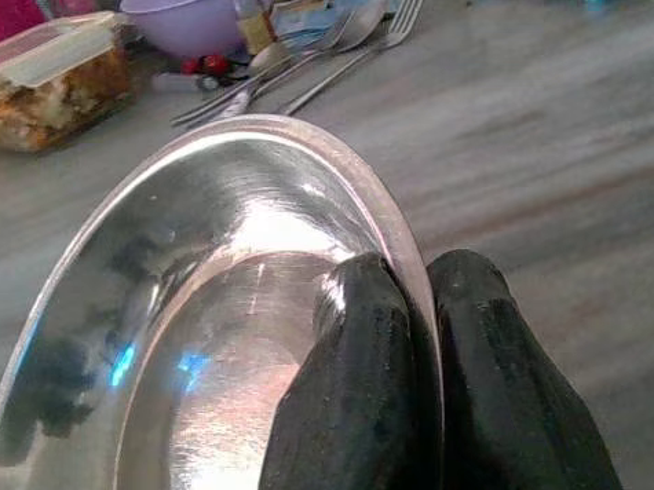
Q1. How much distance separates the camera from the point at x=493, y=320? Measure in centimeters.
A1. 7.1 cm

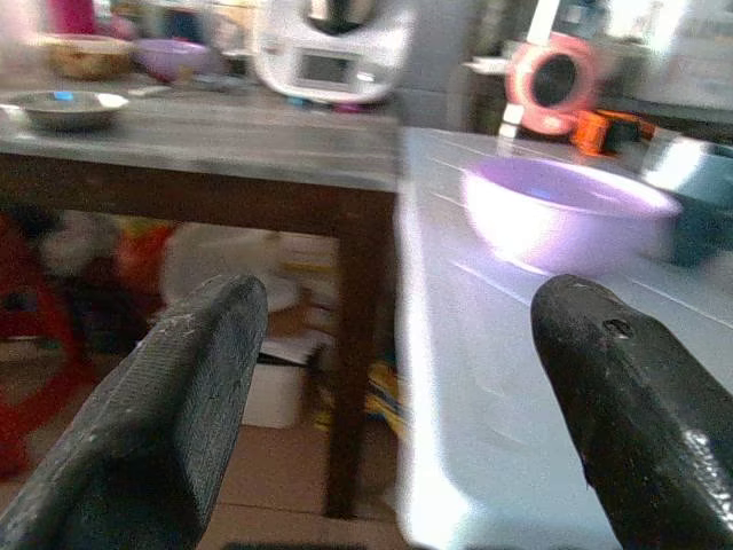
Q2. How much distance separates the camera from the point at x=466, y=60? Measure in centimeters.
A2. 106.1 cm

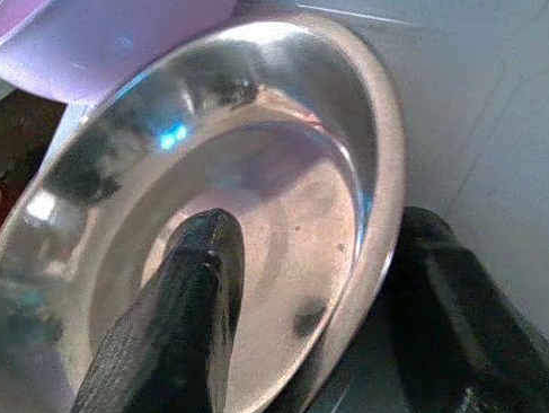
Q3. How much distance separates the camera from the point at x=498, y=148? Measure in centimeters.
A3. 10.2 cm

